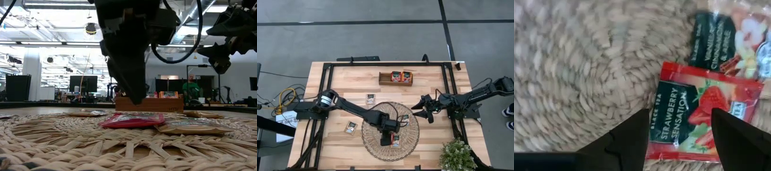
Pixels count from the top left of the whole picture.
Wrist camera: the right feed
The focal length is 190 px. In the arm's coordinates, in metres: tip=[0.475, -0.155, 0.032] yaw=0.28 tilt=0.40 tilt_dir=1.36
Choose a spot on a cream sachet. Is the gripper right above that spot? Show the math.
Cream sachet: pixel (739, 43)
Going straight down, the gripper lands at: (676, 113)
Gap right in the image ≈ 0.045 m
Gap up in the image ≈ 0.047 m
Image right, in the arm's axes = (cos(yaw), sin(yaw)) = (cos(0.28), sin(0.28)) = (0.961, 0.276)
Image up, in the arm's axes = (-sin(yaw), cos(yaw)) = (-0.276, 0.961)
Move = gap right × image right + gap up × image up = 0.045 × (0.961, 0.276) + 0.047 × (-0.276, 0.961) = (0.030, 0.058) m
Target = tip + move = (0.475, -0.155) + (0.030, 0.058) = (0.505, -0.097) m
Distance to move = √(0.030² + 0.058²) = 0.065 m
Lined up (within 0.02 m)? 0.065 ≥ 0.02, so no
